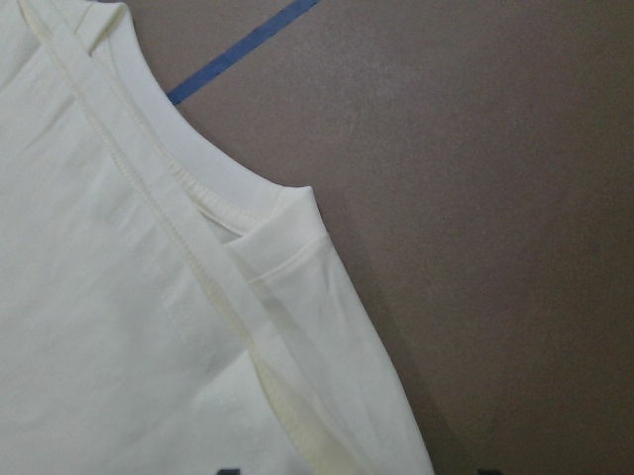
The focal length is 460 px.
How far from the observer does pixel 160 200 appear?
21.5 centimetres

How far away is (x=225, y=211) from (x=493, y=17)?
0.490ft

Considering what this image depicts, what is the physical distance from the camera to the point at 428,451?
16.2 cm

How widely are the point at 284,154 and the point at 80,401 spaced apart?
13.8 cm

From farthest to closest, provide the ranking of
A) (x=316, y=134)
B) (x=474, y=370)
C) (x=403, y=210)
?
(x=316, y=134) → (x=403, y=210) → (x=474, y=370)

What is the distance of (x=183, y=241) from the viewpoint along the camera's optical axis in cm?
20.5

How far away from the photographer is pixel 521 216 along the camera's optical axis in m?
0.178

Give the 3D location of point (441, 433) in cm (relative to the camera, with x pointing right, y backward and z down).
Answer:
(4.4, -16.3, 7.0)

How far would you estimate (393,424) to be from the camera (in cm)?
16.3

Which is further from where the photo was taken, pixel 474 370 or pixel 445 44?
pixel 445 44

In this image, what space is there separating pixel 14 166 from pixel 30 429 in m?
0.135

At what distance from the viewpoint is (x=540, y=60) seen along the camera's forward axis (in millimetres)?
195

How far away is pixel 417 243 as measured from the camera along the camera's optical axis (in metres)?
0.184

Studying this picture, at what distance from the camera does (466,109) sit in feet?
0.644

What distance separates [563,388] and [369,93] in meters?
0.143

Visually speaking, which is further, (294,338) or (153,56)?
(153,56)

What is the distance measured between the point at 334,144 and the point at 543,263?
0.099 m

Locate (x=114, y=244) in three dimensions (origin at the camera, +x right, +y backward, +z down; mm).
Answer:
(-95, -214, 4)

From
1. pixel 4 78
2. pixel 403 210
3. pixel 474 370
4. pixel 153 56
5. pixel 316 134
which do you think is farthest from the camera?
pixel 4 78

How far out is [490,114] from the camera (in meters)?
0.193

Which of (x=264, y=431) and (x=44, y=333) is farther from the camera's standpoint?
(x=44, y=333)

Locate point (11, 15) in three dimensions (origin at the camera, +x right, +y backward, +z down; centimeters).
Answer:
(-19.3, -28.6, -13.9)
